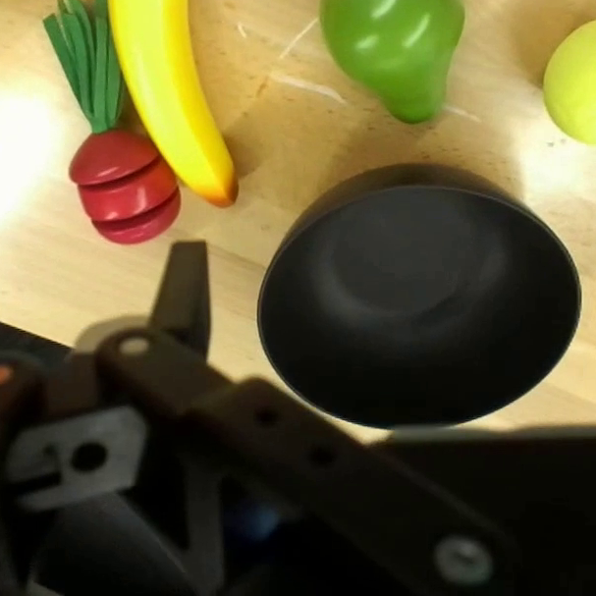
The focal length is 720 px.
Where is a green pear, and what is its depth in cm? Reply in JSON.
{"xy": [394, 17], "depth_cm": 28.9}
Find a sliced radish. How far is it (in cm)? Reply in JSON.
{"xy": [126, 190], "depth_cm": 36.4}
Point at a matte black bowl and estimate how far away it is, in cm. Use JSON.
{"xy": [418, 311], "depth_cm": 44.3}
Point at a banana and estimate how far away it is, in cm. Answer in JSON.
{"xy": [153, 46], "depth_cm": 32.9}
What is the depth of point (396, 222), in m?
0.412
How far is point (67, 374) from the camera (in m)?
0.109
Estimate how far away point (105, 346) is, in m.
0.110
